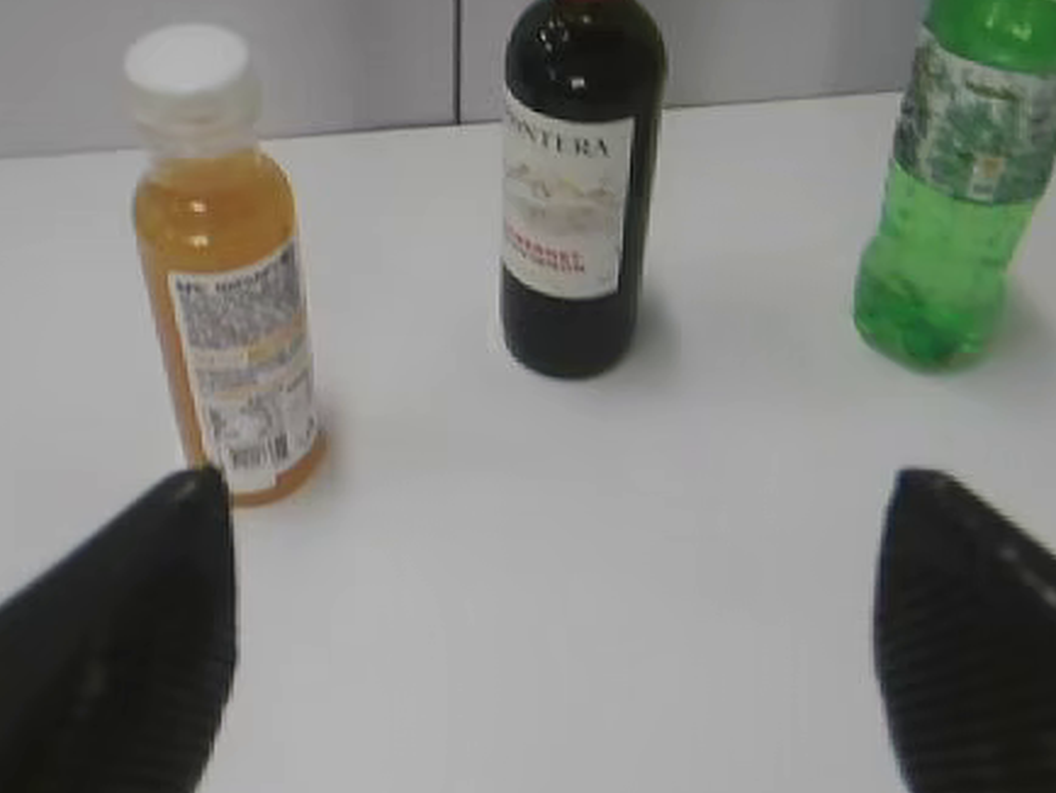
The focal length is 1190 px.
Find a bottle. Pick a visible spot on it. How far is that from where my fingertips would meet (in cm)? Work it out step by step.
Where the fingertips would meet: at (548, 550), depth ≈ 12.0 cm
Bottle: at (587, 54), depth ≈ 40.5 cm
Ahead = object depth − fingertip depth = 40.5 − 12.0 = 28.5 cm
Right of the fingertips ≈ 1.9 cm
Down from the fingertips ≈ -9.3 cm
Distance = √(ahead² + right² + down²) = √(28.5² + 1.9² + (-9.3)²) = 30.0 cm
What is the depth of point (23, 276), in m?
0.531
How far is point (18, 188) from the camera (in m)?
0.577
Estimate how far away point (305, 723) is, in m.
0.377
